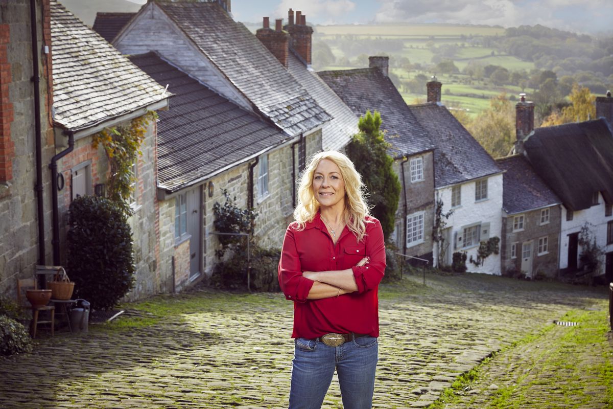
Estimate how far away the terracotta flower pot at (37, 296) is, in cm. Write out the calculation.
Edge pixels: (26, 296), (51, 296)
Actual size ≈ 31.9 cm
Apparent size = 51 - 26 = 25 px
Focal length ≈ 810 px
Depth = focal length × actual size / apparent size = 810 × 31.9 / 25 = 1033.6 cm
